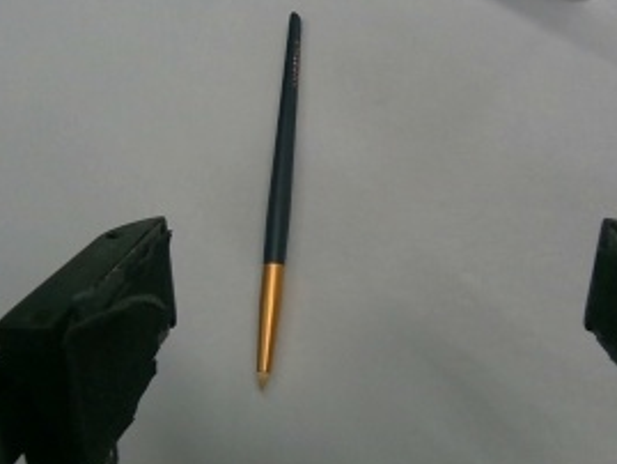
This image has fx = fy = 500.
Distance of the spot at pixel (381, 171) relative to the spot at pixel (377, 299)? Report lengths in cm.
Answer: About 4.8 centimetres.
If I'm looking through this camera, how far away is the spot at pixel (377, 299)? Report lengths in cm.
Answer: Its depth is about 16.9 centimetres.
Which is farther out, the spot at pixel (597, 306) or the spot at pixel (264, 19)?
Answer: The spot at pixel (264, 19) is deeper.
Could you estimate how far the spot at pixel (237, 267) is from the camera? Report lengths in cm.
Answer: It's roughly 17.9 centimetres from the lens.
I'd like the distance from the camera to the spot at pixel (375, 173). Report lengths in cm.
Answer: About 18.4 centimetres from the camera.
